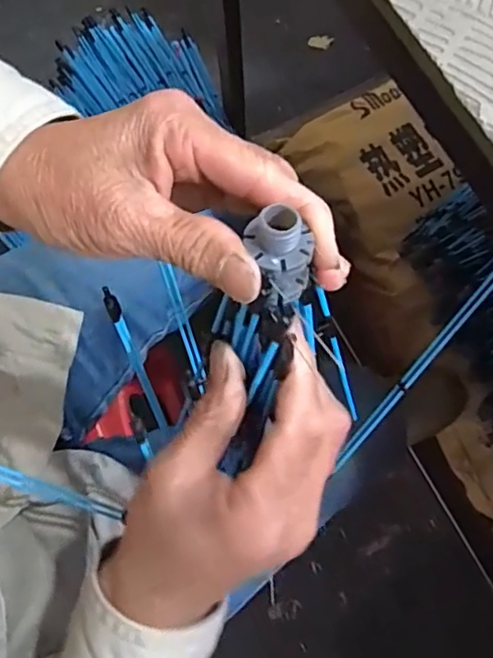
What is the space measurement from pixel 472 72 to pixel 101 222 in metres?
0.224

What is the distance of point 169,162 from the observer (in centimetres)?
20.9

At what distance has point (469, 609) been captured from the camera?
40.52 inches

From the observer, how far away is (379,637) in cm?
105.9

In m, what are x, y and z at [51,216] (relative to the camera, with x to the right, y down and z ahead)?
(-0.069, -0.042, 0.210)

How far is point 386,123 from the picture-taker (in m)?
0.900

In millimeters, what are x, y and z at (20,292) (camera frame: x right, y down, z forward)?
(-180, -34, 479)

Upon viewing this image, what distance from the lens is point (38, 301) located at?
477mm

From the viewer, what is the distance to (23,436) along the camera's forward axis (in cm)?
37.6

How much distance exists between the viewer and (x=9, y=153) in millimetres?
212

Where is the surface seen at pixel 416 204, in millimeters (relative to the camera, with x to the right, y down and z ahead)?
(249, -191, 873)

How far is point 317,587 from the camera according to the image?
96.6cm

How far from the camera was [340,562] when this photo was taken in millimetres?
962

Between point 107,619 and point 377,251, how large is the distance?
71.8 cm
